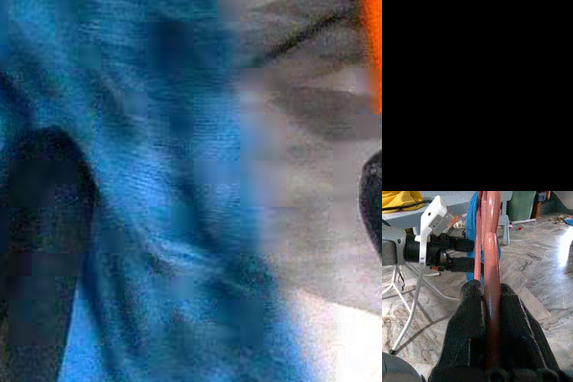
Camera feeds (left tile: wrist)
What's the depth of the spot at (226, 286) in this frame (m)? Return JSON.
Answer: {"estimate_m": 0.091}
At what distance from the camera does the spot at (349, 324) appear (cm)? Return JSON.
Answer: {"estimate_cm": 83.4}
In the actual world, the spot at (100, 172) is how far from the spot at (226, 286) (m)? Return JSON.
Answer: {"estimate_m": 0.026}
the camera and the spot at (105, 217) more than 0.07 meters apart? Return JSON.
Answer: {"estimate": true}
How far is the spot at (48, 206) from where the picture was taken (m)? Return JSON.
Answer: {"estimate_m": 0.075}
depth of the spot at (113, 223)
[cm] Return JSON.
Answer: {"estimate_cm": 8.9}
